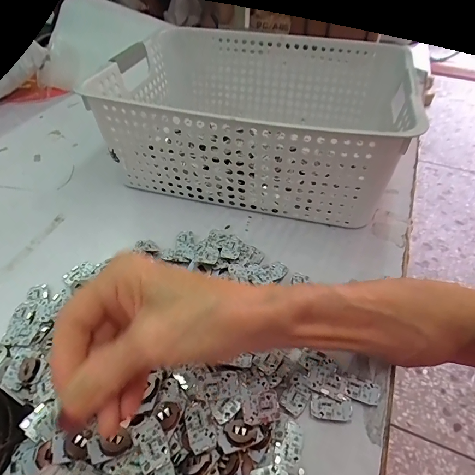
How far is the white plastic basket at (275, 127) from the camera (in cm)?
43.9
